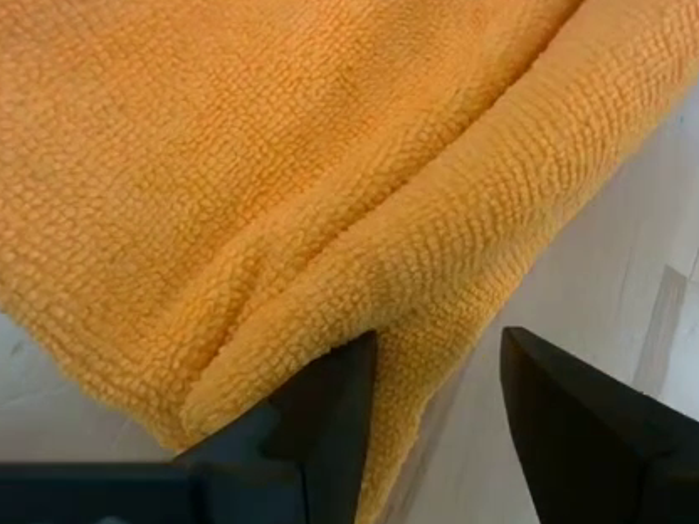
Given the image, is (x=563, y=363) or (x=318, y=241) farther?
(x=318, y=241)

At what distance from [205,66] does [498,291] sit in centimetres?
7.4

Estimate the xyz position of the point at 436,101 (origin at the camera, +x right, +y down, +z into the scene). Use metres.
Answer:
(0.019, -0.035, 0.116)

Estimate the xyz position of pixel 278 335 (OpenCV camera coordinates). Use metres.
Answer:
(-0.012, 0.013, 0.097)

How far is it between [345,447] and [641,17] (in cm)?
10.6

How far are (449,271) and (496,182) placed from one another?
1.9cm

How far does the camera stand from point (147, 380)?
0.09 m

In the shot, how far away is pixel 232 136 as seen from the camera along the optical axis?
0.359 ft

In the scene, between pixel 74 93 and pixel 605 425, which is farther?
pixel 74 93

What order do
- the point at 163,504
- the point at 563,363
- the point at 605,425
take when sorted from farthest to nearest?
the point at 563,363, the point at 605,425, the point at 163,504

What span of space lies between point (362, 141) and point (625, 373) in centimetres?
7.7

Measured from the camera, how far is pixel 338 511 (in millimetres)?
75

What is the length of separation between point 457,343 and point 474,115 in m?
0.05

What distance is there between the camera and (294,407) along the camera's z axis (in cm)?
7.2

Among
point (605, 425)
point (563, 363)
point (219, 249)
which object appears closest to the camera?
point (605, 425)

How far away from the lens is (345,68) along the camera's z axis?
0.12 m

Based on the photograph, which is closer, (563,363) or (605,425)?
(605,425)

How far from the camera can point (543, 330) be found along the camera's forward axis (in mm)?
115

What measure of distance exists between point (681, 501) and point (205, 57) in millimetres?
106

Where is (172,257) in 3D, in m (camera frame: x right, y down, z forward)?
(-0.032, -0.001, 0.102)

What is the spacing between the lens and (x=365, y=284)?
9.9cm

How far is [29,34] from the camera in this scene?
98 millimetres

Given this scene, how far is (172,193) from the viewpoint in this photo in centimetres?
10.4
